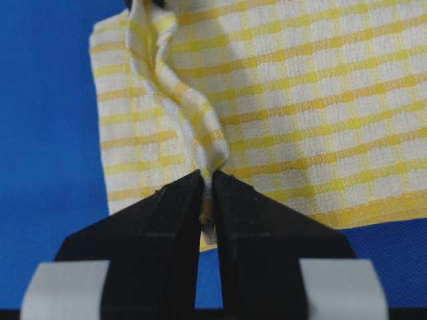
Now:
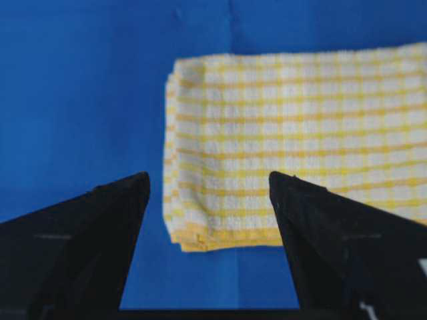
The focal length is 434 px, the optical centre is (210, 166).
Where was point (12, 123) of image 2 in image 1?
out of view
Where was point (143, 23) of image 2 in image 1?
out of view
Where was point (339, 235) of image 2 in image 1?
on the gripper
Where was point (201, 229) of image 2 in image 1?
hidden
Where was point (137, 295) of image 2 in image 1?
out of view
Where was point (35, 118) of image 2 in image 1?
out of view
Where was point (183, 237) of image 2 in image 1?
hidden
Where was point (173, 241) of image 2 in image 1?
hidden
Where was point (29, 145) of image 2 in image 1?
out of view
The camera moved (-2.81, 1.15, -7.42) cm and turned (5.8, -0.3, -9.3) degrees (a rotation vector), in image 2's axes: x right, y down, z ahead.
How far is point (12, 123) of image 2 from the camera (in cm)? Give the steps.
Same point in image 1: out of view, so can't triangulate
Depth by eye ~ 33.6 cm
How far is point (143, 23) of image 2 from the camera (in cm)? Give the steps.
Same point in image 1: out of view, so can't triangulate
Depth by eye ~ 35.0 cm
